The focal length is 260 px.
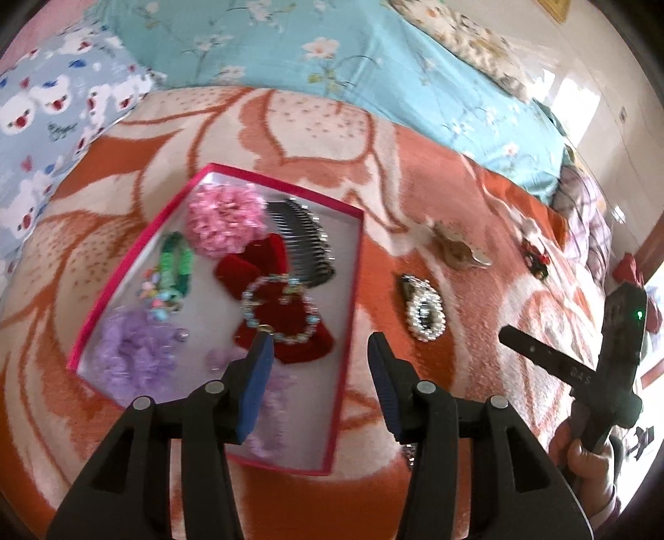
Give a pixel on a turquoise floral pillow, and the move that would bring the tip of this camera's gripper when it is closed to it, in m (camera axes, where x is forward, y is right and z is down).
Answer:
[332, 62], offset (0.231, 0.025, -0.429)

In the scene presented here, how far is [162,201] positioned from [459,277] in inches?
16.24

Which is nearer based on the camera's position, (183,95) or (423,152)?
(183,95)

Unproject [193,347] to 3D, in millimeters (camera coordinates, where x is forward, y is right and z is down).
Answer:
(182, -101, 59)

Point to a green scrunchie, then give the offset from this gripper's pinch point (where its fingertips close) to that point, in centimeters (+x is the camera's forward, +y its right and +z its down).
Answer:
[176,262], offset (8.1, -13.1, -4.5)

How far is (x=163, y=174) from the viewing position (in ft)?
0.925

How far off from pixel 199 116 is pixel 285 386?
428 mm

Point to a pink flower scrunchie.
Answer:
(224, 220)

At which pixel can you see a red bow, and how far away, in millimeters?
[249,270], 226 millimeters

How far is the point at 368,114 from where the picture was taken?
0.415 m

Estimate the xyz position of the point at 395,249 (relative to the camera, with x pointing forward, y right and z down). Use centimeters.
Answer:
(34.8, 10.6, -3.3)

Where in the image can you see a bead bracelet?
(278, 308)

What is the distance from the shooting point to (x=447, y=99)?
42.5 cm

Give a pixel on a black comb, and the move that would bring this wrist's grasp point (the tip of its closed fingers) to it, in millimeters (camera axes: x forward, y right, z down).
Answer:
(303, 241), offset (130, -16, -67)

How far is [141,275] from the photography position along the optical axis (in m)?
0.195

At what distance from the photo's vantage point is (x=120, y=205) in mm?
237

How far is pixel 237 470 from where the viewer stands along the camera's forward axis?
13.7 centimetres

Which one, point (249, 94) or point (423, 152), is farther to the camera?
point (423, 152)

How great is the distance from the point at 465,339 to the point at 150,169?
47.1 centimetres

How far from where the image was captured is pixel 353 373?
8.46 inches

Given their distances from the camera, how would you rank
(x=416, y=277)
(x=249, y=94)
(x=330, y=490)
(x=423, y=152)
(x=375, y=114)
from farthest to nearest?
(x=423, y=152)
(x=375, y=114)
(x=249, y=94)
(x=416, y=277)
(x=330, y=490)

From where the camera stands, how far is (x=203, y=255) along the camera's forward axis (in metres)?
0.234

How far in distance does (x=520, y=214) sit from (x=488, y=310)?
416mm
